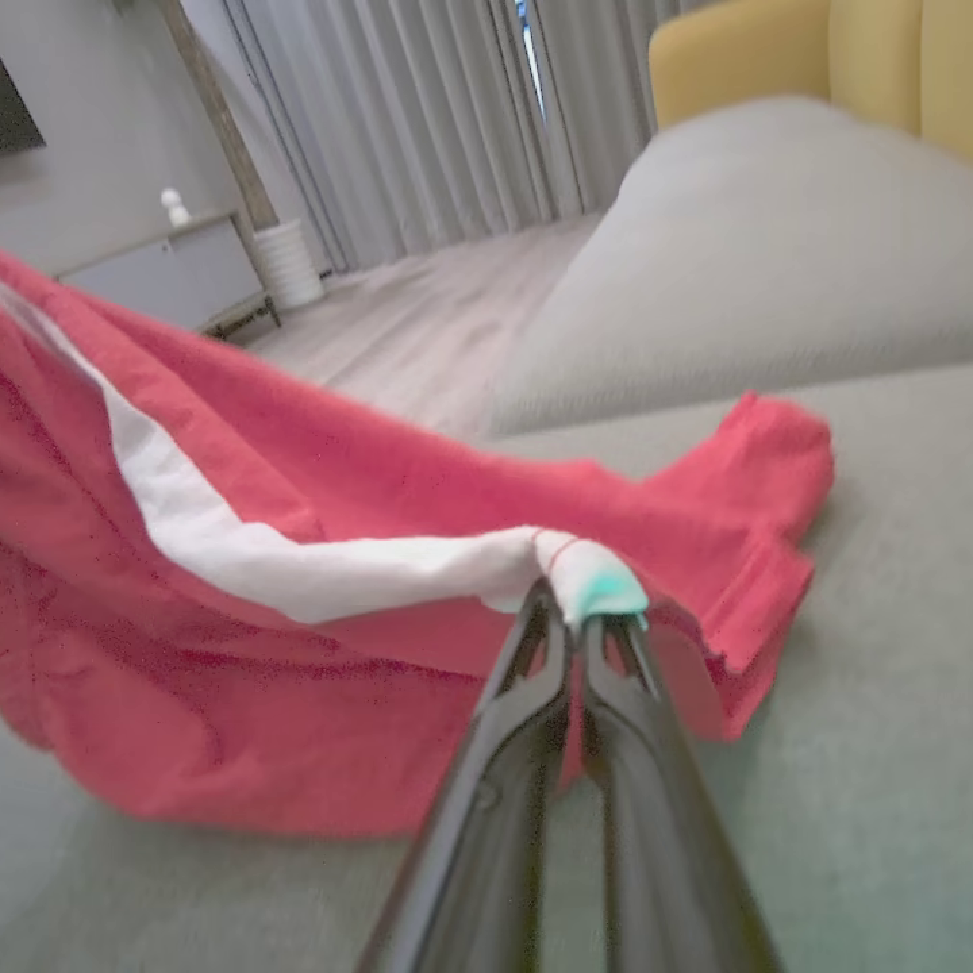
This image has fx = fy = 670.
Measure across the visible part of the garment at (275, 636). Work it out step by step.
True size ~ 12.5 cm
Opposite edges: (237, 827), (326, 392)
Size in the image = sqrt((326 - 237)**2 + (827 - 392)**2) = 444 px
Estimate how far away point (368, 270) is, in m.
3.671
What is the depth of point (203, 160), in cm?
301.7
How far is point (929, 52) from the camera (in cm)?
112.8
